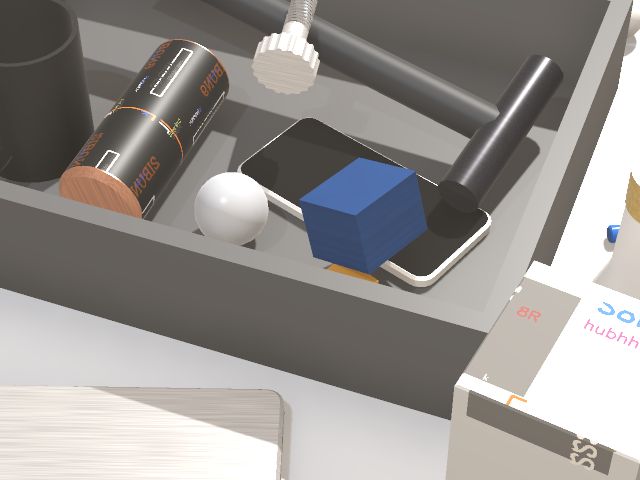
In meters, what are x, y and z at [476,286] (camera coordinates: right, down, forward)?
(0.089, 0.026, 0.830)

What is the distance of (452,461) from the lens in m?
0.547

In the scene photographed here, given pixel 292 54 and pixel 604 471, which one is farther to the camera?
pixel 292 54

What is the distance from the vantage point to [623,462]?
19.57 inches

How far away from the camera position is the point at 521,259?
744 millimetres

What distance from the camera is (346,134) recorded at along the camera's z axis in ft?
3.027

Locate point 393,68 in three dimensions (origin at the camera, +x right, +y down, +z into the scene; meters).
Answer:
(0.044, -0.103, 0.883)

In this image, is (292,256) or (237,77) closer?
(292,256)

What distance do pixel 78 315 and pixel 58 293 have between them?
0.054ft

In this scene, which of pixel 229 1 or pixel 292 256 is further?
pixel 229 1

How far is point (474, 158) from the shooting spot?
33.44 inches

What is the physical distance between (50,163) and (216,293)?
17.8 centimetres

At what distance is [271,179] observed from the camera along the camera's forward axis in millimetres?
881

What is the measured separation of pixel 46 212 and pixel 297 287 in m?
0.142

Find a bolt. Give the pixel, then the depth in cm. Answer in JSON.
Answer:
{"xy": [289, 53], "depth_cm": 84.9}

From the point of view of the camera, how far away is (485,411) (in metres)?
0.517

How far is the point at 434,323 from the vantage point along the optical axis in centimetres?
71.9

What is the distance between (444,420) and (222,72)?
0.274 metres

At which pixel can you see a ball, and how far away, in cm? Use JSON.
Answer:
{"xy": [231, 208], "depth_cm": 82.3}
